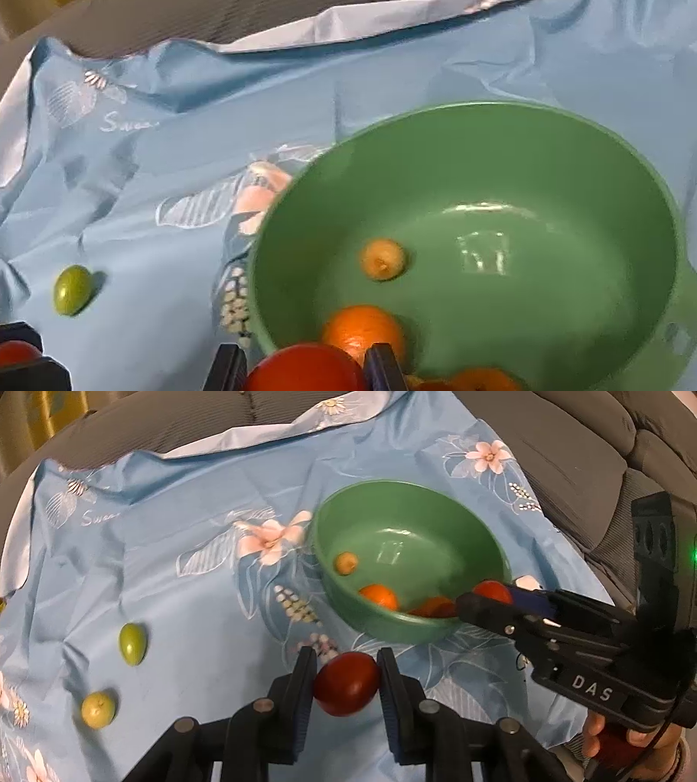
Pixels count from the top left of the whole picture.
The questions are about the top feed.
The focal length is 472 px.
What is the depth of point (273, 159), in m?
0.426
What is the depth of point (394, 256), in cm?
27.8
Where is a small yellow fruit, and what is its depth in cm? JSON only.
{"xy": [384, 259], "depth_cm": 27.8}
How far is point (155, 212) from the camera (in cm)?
38.5
